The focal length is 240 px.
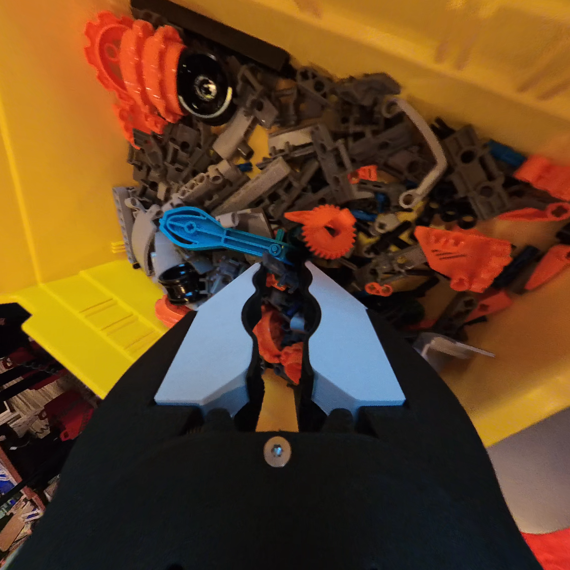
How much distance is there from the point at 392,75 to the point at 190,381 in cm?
12.5

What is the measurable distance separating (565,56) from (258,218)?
4.74 inches

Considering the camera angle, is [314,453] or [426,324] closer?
[314,453]

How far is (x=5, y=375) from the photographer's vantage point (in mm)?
1909

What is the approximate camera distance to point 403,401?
0.063 m

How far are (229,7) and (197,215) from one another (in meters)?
0.092

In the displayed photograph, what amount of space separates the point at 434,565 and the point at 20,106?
23.2 centimetres

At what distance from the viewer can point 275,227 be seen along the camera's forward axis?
149 mm

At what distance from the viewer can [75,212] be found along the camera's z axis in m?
0.175

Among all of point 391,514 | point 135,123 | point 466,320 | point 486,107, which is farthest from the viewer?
point 135,123

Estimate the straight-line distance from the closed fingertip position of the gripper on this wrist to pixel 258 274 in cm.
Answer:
3.8

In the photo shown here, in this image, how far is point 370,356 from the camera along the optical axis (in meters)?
0.075

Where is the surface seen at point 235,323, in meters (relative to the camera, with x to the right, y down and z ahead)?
(-0.018, 0.014, 0.089)

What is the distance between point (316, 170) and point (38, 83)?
15.5cm

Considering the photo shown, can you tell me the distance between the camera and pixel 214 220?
0.142 meters

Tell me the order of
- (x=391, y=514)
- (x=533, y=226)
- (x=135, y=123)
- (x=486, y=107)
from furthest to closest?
(x=135, y=123) → (x=533, y=226) → (x=486, y=107) → (x=391, y=514)

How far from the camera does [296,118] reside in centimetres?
13.1

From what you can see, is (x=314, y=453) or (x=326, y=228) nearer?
(x=314, y=453)

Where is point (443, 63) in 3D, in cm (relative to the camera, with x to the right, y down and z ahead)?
(4.6, -6.5, 7.0)

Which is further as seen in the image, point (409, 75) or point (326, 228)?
point (326, 228)

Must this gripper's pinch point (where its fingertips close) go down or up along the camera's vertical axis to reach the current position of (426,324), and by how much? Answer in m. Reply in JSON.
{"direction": "down", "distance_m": 0.038}

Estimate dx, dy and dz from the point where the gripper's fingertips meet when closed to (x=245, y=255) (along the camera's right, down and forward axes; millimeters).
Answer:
(-26, -5, 7)

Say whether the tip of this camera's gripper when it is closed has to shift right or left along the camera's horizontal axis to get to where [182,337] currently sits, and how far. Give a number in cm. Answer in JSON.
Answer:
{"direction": "left", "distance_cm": 3.5}

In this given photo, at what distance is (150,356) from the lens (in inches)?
3.00

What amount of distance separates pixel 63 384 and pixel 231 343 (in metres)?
4.034

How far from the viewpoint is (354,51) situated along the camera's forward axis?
0.085 metres

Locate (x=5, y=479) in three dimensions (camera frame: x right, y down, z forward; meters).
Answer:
(-2.421, 1.686, 2.069)
